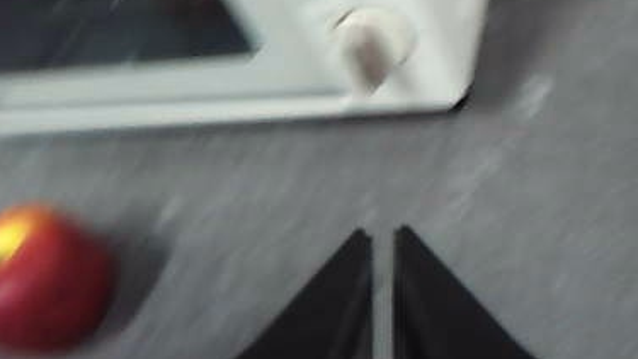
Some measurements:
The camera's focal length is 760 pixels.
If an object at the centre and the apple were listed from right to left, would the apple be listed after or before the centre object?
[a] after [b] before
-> a
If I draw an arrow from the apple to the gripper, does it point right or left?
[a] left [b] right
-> b
